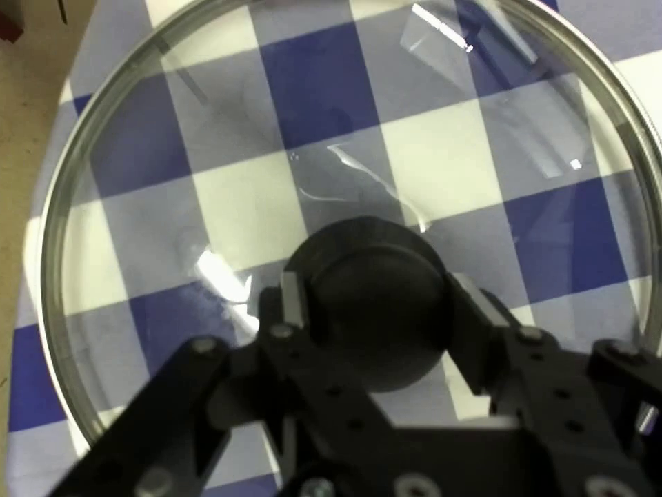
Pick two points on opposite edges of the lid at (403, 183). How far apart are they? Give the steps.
Actual size ≈ 24.6 cm
Edge pixels: (42, 235), (660, 147)
Size in the image = sqrt((660 - 42)^2 + (235 - 147)^2) = 624 px
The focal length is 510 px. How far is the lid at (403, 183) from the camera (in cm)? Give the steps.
Depth = focal length * actual size / size in the image = 510 * 24.6 / 624 = 20.1 cm
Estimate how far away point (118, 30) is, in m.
0.210
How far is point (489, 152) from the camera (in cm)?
20.8
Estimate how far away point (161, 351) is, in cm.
21.8
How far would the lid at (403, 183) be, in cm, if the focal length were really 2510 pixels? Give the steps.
Depth = focal length * actual size / size in the image = 2510 * 24.6 / 624 = 99.0 cm
